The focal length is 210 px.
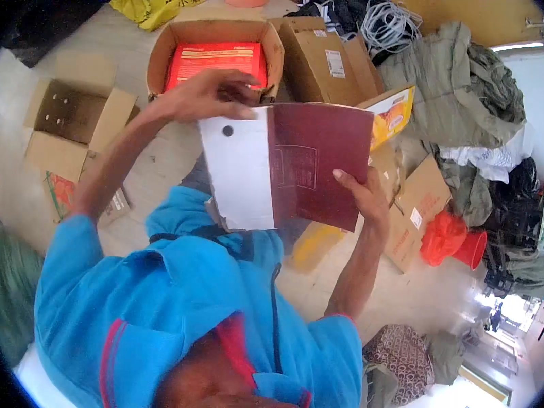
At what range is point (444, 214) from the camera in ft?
3.065

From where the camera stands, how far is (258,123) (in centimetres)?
31.2

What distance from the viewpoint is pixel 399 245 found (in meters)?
0.943

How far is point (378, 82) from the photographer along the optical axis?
63.6 cm

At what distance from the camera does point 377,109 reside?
540 millimetres

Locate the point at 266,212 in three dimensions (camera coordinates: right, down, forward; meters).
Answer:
(-0.011, 0.017, 0.404)

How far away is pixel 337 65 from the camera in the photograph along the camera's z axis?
67.8 centimetres

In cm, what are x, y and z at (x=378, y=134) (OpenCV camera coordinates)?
(38.3, -25.1, 65.3)

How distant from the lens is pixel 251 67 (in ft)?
1.732

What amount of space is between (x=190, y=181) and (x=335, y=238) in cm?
57.0

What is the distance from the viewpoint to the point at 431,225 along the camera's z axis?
3.143 feet

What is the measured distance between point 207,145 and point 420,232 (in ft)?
3.842

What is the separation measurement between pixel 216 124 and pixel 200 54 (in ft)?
1.295

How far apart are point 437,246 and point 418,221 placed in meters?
0.255

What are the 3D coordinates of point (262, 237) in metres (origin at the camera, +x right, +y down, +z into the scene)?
(-0.023, 0.080, 0.493)

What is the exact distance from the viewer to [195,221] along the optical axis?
40.4 cm
